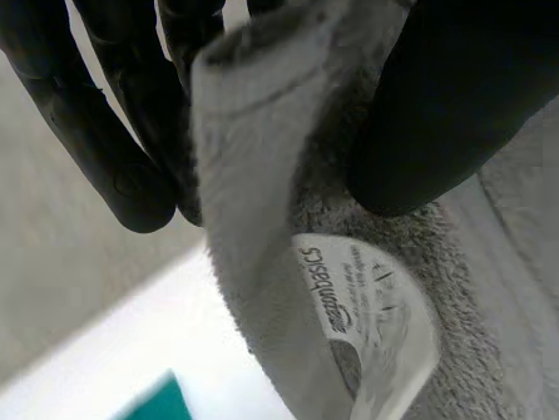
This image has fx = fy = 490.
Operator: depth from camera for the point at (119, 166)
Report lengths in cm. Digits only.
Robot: 11.8
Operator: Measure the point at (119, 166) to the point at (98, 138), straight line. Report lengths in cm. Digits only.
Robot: 0.8
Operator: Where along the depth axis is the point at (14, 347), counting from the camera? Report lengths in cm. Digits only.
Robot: 66.2
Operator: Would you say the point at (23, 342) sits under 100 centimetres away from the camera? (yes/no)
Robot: Yes
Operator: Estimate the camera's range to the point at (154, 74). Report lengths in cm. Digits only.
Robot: 12.5
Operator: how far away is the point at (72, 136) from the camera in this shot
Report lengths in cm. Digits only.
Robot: 11.8
